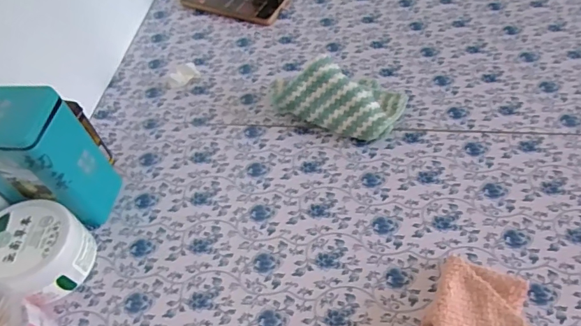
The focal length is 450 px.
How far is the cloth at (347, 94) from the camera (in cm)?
54.5
